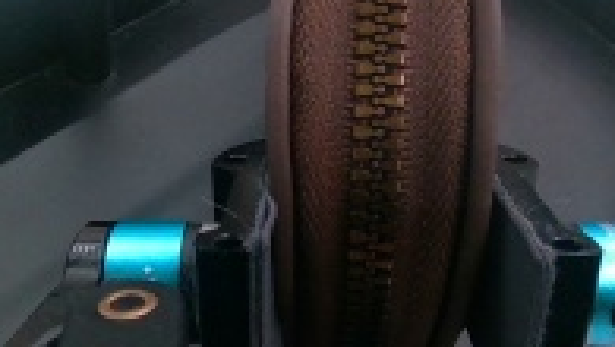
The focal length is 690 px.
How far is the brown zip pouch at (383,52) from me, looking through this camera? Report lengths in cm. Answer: Its depth is about 8.3 centimetres.
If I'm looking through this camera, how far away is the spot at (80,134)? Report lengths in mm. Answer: Maybe 170 millimetres.
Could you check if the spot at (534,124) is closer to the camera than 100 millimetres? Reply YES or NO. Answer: NO
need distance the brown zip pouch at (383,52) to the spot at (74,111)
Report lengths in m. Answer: Roughly 0.113 metres.
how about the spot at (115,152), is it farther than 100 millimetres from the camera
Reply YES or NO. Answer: YES
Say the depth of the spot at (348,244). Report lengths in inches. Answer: The camera is 3.4 inches from the spot at (348,244).
